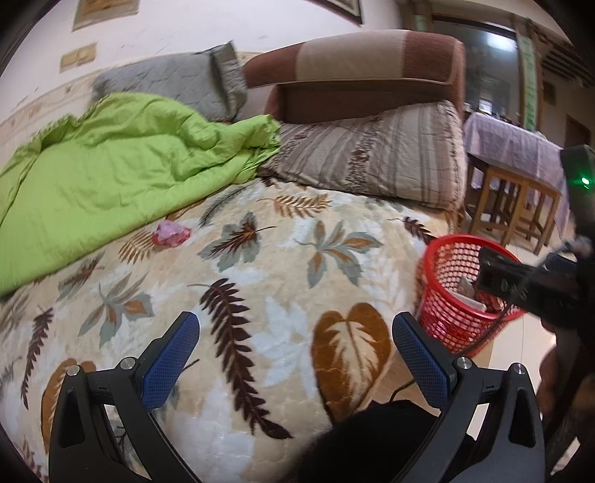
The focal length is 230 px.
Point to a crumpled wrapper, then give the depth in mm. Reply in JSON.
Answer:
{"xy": [170, 234], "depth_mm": 371}

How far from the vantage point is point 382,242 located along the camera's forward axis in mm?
372

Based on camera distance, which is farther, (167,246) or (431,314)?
(167,246)

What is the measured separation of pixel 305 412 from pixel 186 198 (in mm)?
558

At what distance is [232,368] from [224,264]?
0.188m

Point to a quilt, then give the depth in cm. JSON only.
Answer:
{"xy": [112, 178], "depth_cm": 47.3}

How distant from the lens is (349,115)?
71.1 cm

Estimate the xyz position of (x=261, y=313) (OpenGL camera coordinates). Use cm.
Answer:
(-4.1, -7.9, -26.4)

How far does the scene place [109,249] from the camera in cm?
40.3

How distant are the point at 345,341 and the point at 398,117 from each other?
0.622 m

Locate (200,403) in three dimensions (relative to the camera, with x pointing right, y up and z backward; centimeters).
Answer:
(-9.1, -14.9, -16.6)

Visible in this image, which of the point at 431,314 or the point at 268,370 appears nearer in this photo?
the point at 268,370

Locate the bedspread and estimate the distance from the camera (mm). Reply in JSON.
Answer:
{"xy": [260, 282], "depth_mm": 313}

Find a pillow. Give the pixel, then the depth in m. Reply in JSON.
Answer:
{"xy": [372, 164], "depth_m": 0.524}

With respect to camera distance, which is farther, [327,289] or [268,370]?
[327,289]

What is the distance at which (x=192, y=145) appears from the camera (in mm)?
620

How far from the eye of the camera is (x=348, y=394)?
0.192 meters

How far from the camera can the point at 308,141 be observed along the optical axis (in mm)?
692

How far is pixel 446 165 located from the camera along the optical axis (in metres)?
0.409

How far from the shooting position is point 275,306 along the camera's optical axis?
272mm

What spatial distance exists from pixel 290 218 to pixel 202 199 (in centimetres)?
29.2
